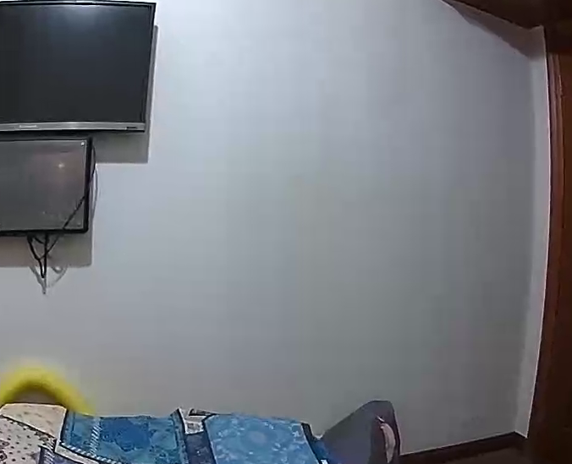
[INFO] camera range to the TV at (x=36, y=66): 1.411 meters
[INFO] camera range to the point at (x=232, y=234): 1.706 meters
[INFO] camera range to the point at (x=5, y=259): 1.443 meters
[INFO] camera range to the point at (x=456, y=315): 2.049 meters
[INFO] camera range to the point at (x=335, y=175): 1.839 meters
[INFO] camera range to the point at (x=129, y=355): 1.583 meters
